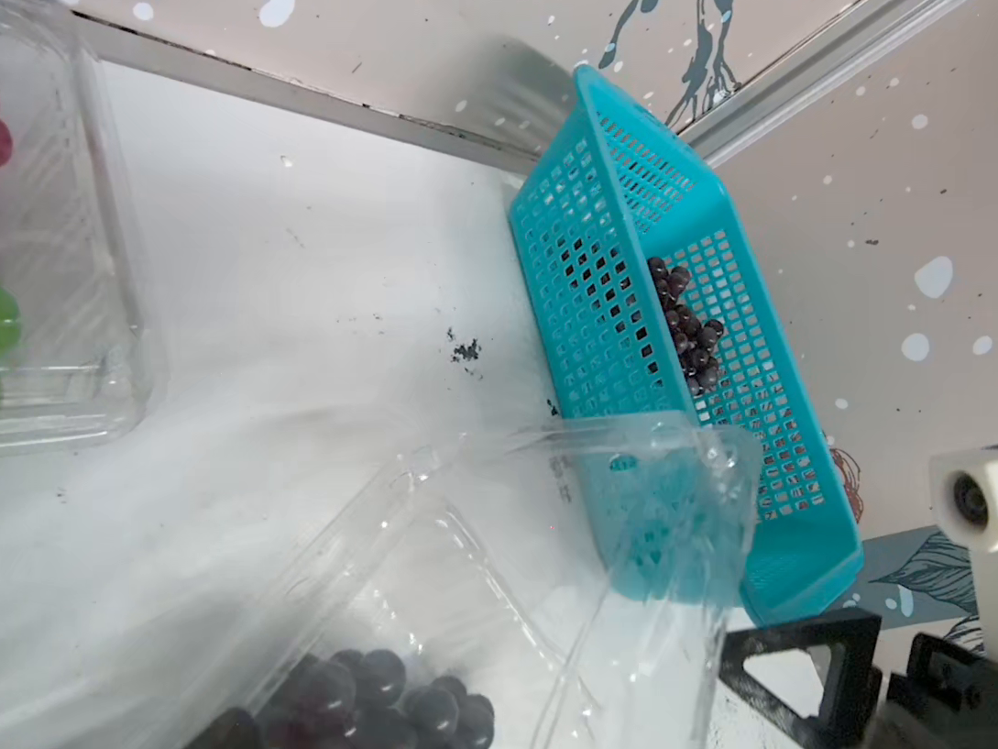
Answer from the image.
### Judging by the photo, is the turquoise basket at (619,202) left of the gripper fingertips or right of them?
right

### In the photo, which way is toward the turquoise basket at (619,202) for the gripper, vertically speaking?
up

